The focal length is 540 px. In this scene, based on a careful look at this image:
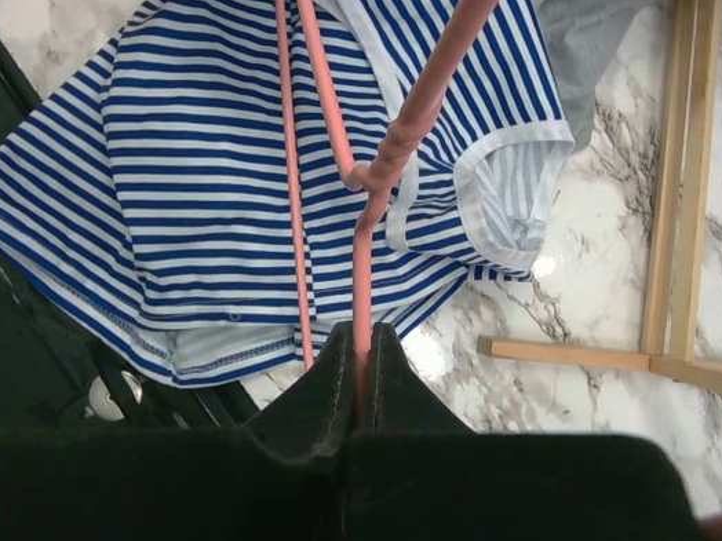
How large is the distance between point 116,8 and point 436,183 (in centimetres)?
22.4

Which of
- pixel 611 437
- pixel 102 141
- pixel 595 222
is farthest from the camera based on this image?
pixel 595 222

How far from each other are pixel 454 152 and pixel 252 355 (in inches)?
6.98

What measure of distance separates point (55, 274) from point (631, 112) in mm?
410

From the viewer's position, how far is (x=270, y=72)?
0.322m

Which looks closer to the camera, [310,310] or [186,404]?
[310,310]

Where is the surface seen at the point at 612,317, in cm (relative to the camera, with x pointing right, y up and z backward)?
(19.0, -3.5, -39.9)

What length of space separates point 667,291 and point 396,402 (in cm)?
36.2

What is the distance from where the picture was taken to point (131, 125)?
301 millimetres

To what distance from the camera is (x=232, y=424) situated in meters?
0.346

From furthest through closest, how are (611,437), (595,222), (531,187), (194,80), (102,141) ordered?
(595,222) → (531,187) → (102,141) → (194,80) → (611,437)

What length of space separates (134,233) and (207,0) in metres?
0.138

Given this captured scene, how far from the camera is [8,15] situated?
32.4 centimetres

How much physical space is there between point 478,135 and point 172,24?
7.35 inches

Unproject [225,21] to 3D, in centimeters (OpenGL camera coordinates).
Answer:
(-7.8, 14.4, -31.4)

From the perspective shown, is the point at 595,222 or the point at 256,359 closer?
the point at 256,359

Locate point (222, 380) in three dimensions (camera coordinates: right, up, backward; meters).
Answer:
(-0.083, -0.066, -0.331)

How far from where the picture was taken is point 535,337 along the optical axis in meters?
0.387

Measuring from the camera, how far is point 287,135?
1.023ft

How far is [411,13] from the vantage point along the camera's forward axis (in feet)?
1.037

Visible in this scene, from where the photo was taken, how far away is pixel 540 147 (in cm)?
35.7

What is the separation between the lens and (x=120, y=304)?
32.6 cm

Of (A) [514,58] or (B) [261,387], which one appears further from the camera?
(B) [261,387]
